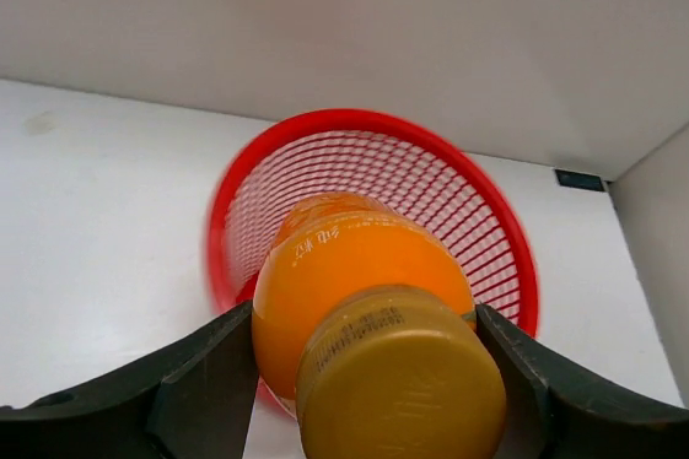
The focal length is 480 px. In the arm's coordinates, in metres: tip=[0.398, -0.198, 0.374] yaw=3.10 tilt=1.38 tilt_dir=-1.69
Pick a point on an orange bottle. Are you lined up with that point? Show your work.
Orange bottle: at (362, 274)
Spot straight below the gripper: (366, 314)
Gap right in the picture ≈ -0.016 m
Gap up in the picture ≈ -0.006 m (measured parallel to the ground, though from here the point appears above the landing spot)
Picture right, in the arm's axes = (cos(yaw), sin(yaw)) = (cos(3.10), sin(3.10)) = (-0.999, 0.042)
Picture up, in the arm's axes = (-sin(yaw), cos(yaw)) = (-0.042, -0.999)
Move = gap right × picture right + gap up × picture up = -0.016 × (-0.999, 0.042) + (-0.006) × (-0.042, -0.999) = (0.016, 0.005) m
Goal = tip + move = (0.398, -0.198) + (0.016, 0.005) = (0.414, -0.193) m
Length of the move = √(0.016² + 0.005²) = 0.017 m
Lined up (within 0.02 m)? 0.017 < 0.02, so yes
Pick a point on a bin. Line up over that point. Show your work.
Bin: at (498, 223)
Spot straight below the gripper: (366, 314)
Gap right in the picture ≈ 0.196 m
Gap up in the picture ≈ 0.182 m
Picture right, in the arm's axes = (cos(yaw), sin(yaw)) = (cos(3.10), sin(3.10)) = (-0.999, 0.042)
Picture up, in the arm's axes = (-sin(yaw), cos(yaw)) = (-0.042, -0.999)
Move = gap right × picture right + gap up × picture up = 0.196 × (-0.999, 0.042) + 0.182 × (-0.042, -0.999) = (-0.203, -0.174) m
Goal = tip + move = (0.398, -0.198) + (-0.203, -0.174) = (0.195, -0.372) m
Length of the move = √((-0.203)² + (-0.174)²) = 0.267 m
Lined up to begin with (within 0.02 m)? 0.267 ≥ 0.02, so no
